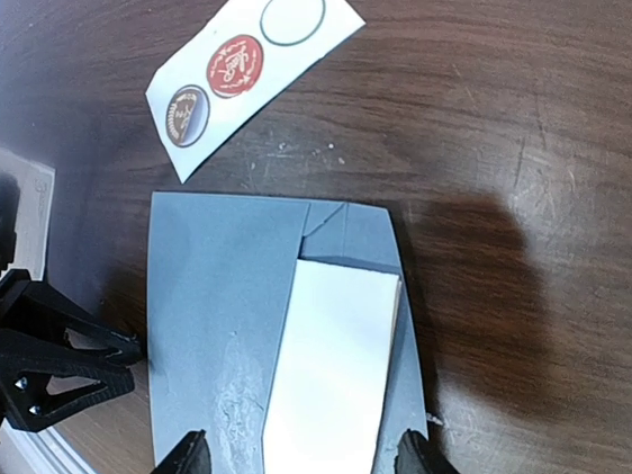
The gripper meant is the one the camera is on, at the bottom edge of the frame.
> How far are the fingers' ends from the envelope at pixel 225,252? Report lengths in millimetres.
102 millimetres.
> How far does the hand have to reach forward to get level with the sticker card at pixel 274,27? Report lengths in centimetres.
11.8 centimetres.
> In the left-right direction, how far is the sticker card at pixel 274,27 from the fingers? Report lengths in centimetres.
1.2 centimetres to the left.
